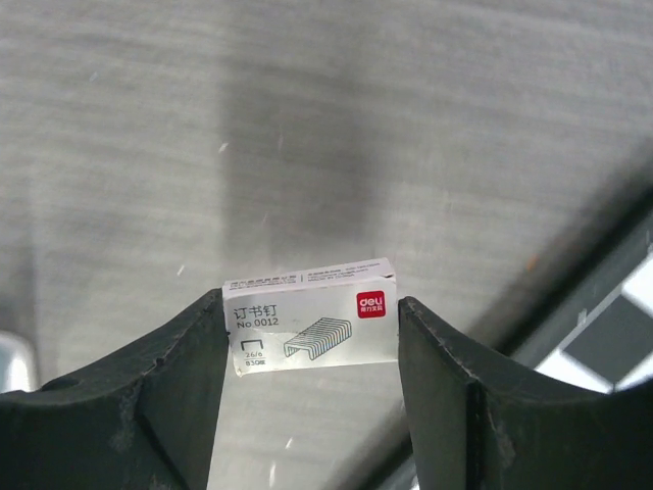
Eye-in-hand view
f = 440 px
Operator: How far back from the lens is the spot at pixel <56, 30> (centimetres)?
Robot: I'd say 15.6 centimetres.
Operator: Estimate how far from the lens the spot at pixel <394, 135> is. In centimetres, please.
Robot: It's roughly 17.3 centimetres from the lens.
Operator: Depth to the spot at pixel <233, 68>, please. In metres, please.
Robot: Maybe 0.163 metres.
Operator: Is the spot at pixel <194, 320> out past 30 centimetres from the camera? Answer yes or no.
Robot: no
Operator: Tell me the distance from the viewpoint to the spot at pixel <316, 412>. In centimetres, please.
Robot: 22.1 centimetres.
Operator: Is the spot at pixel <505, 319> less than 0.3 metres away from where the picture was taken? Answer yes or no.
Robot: yes
